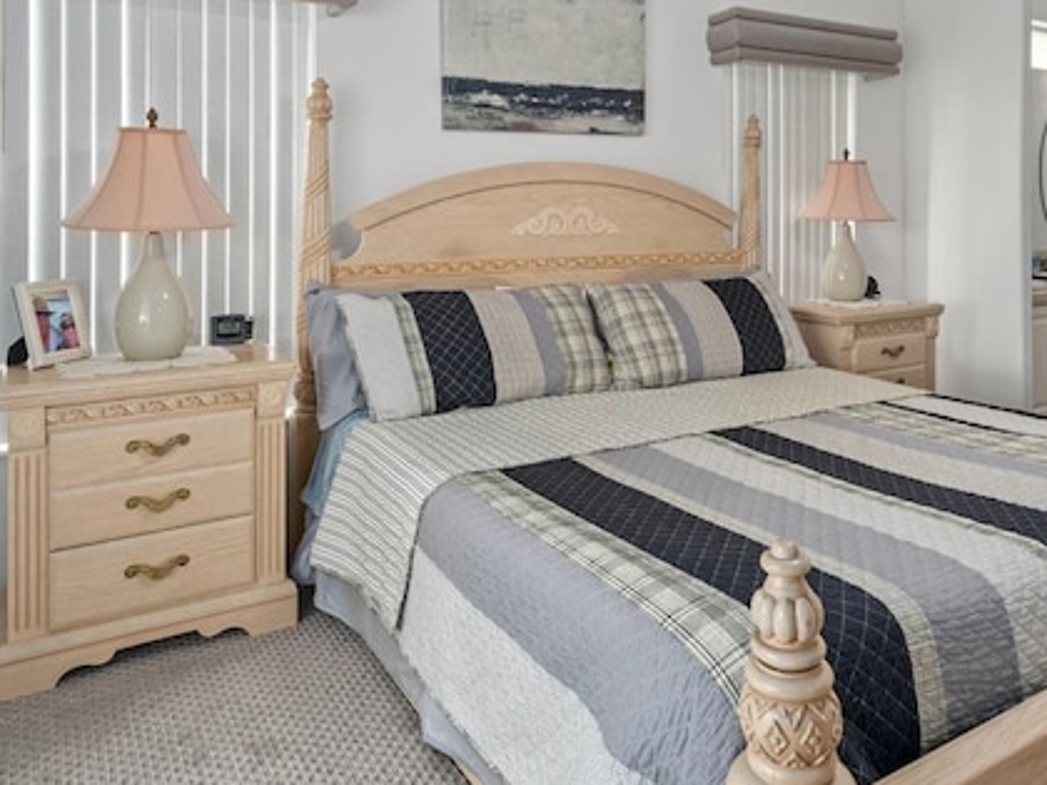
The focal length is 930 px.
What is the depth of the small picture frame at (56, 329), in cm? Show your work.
Edges: (45, 280), (60, 363)
Physical span: about 23.1 cm
Span in pixels = sqrt((60 - 45)^2 + (363 - 280)^2) = 84 px
Depth = focal length * physical span / span in pixels = 930 * 23.1 / 84 = 255.8 cm
